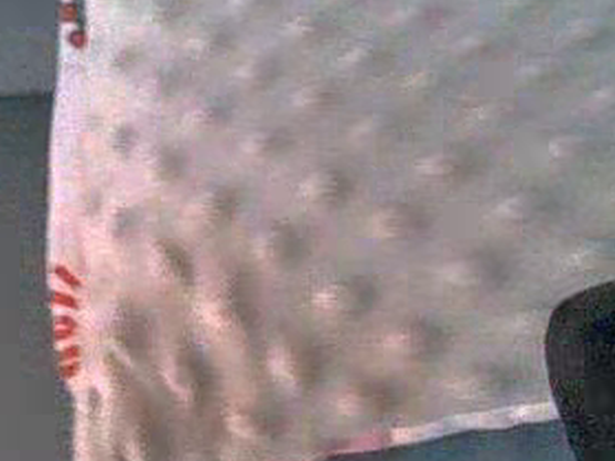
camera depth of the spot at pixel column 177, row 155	8 inches
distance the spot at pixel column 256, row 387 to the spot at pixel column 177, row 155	2 inches
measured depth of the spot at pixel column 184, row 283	7 inches
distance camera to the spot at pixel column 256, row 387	7 inches
